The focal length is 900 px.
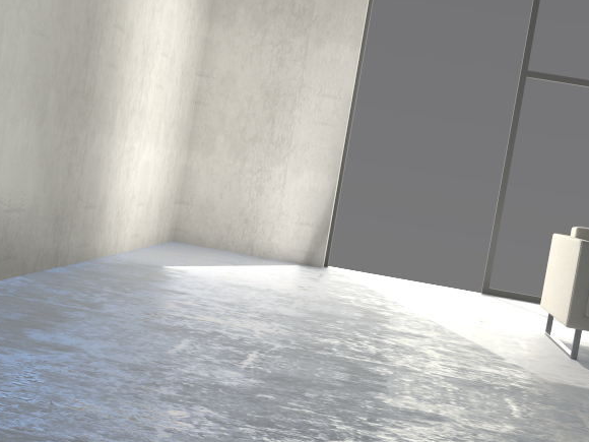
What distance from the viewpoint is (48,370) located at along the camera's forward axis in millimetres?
2638

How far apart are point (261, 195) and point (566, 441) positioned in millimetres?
4439

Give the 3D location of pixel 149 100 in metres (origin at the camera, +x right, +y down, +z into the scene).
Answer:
(-0.93, -0.78, 5.81)

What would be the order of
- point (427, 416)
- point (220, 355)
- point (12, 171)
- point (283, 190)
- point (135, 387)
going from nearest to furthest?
point (135, 387) → point (427, 416) → point (220, 355) → point (12, 171) → point (283, 190)

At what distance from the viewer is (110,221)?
5.43 meters

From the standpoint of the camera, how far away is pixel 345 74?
6.89 m

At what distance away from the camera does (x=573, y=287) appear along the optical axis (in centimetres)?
444

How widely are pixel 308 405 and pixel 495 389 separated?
100cm

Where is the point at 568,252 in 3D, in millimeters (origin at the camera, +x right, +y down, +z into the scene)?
(1442, 166, 4695)

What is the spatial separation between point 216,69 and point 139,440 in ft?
16.9

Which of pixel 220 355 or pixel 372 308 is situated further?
pixel 372 308

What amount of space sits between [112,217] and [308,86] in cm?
215

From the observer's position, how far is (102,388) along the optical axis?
254 cm

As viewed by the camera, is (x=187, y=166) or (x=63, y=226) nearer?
(x=63, y=226)

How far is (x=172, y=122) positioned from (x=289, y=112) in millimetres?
978

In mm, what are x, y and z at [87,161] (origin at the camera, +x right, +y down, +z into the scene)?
(-1103, -321, 4858)

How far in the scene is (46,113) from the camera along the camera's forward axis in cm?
419

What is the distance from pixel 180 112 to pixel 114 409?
4488 mm

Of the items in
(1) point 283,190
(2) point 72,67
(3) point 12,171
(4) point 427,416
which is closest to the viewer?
(4) point 427,416

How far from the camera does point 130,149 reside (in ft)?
18.3

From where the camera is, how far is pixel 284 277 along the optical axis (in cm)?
588

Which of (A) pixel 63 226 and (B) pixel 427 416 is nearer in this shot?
(B) pixel 427 416

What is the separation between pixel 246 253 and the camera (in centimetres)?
702
